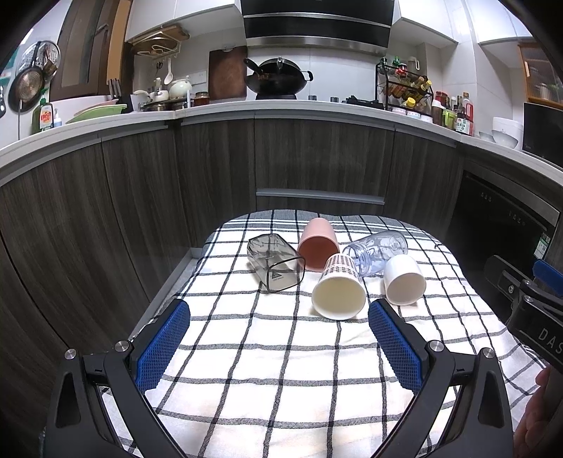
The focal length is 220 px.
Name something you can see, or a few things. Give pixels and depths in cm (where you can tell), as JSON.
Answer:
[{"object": "pink cup", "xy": [318, 243], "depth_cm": 36.1}, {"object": "checked cloth", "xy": [267, 352], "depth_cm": 24.2}, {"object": "white cup", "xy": [404, 280], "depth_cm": 28.3}, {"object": "smoky square glass", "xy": [274, 262]}, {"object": "plaid-patterned cream cup", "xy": [339, 291], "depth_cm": 27.4}, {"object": "clear printed bottle-like cup", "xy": [377, 252]}]

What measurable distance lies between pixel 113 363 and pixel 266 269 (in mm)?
268

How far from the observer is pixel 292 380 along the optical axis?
20.7 centimetres

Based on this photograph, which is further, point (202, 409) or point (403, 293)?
point (403, 293)

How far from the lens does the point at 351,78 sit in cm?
107.4

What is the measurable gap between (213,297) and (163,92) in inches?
58.03

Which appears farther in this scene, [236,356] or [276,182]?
[276,182]

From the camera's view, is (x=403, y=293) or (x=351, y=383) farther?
(x=403, y=293)

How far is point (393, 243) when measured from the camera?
0.354m

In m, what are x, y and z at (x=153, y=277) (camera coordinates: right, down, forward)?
(-0.540, 0.164, 0.810)

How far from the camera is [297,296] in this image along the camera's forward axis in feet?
1.083

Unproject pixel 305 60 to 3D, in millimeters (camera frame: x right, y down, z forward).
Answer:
(172, -1171, 1050)

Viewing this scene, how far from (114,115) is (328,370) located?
2.665 feet

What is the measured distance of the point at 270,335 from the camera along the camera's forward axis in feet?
0.870

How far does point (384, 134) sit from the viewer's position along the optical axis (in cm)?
76.3

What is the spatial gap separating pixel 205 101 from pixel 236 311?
4.481ft

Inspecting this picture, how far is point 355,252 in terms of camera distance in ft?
1.142

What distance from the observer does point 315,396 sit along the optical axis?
0.188m
